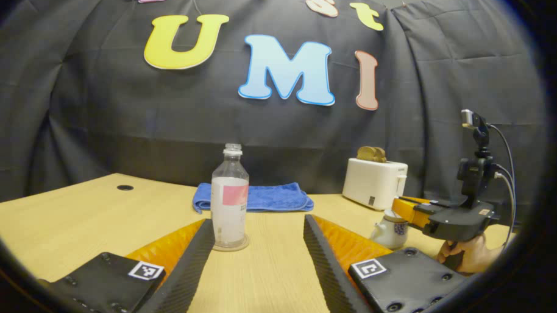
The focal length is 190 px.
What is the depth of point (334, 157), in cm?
73.5
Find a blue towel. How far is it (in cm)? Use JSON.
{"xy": [279, 198], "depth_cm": 57.9}
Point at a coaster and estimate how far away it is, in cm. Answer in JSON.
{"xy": [219, 248], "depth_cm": 29.5}
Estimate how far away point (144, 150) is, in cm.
65.3
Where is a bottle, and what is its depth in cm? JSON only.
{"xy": [230, 175], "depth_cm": 31.0}
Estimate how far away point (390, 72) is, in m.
0.802
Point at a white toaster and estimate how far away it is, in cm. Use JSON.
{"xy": [373, 186], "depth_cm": 52.1}
